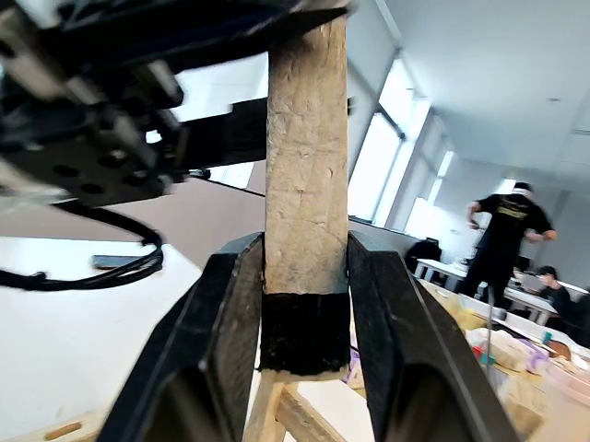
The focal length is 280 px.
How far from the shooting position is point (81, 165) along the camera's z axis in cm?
10.0

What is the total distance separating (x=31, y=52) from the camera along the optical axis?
0.259 ft

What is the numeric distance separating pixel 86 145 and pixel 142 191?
0.095 feet

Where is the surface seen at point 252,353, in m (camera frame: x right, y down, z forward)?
(-0.013, 0.034, 0.077)

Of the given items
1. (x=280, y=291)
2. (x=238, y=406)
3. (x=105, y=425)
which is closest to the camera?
(x=105, y=425)

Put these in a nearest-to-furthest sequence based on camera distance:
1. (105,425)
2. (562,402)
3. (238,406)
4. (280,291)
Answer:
(105,425) → (238,406) → (280,291) → (562,402)

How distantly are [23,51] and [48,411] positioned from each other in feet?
1.263

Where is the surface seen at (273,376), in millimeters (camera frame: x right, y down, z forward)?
(-9, 49, 94)

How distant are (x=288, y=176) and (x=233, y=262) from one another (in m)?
0.039

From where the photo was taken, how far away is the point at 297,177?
0.314 feet

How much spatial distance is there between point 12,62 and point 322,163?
9.8 centimetres

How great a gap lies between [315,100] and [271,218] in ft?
0.144

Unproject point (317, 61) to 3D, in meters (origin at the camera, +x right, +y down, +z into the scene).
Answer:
(0.006, -0.059, 0.097)

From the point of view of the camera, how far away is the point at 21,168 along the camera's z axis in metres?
0.097

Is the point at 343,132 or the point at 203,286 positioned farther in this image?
the point at 343,132

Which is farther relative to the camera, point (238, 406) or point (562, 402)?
point (562, 402)

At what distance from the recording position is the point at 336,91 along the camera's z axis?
98 mm

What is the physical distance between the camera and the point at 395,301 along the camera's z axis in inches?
2.39

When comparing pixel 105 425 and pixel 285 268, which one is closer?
pixel 105 425

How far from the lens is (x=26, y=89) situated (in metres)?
0.087

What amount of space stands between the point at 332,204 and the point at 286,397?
199mm

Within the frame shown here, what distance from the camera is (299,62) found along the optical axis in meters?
0.098

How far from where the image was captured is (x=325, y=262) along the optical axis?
94 mm
